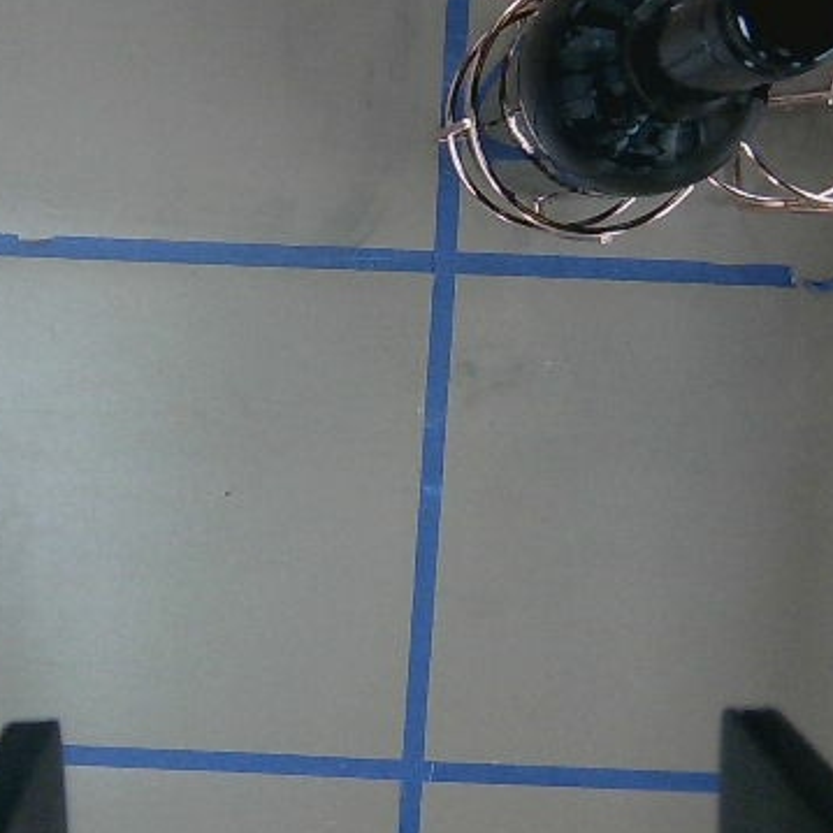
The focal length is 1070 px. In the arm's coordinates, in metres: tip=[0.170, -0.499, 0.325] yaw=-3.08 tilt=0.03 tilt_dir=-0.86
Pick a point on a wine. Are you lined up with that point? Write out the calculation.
Wine: at (653, 56)
Where the gripper would land: (349, 422)
Gap right in the picture ≈ 0.076 m
Gap up in the picture ≈ 0.123 m
Picture right, in the arm's axes = (cos(yaw), sin(yaw)) = (cos(-3.08), sin(-3.08)) = (-0.998, -0.062)
Picture up, in the arm's axes = (-sin(yaw), cos(yaw)) = (0.062, -0.998)
Move = gap right × picture right + gap up × picture up = 0.076 × (-0.998, -0.062) + 0.123 × (0.062, -0.998) = (-0.068, -0.127) m
New position = tip + move = (0.170, -0.499) + (-0.068, -0.127) = (0.102, -0.626) m
Length of the move = √((-0.068)² + (-0.127)²) = 0.144 m
Lined up (within 0.02 m)? 0.144 ≥ 0.02, so no
